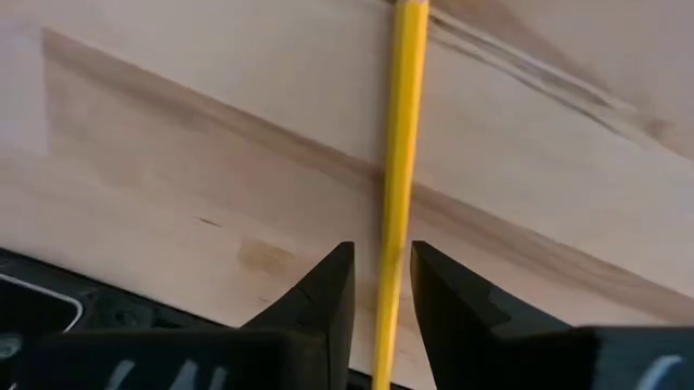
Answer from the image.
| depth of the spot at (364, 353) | 15.0 cm |
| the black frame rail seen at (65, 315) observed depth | 12.7 cm |
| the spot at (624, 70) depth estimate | 8.7 cm |
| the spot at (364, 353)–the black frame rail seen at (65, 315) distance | 11.5 cm |
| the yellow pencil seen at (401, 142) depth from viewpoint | 9.9 cm |
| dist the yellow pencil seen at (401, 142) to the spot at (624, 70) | 5.7 cm |
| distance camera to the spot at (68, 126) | 11.0 cm |
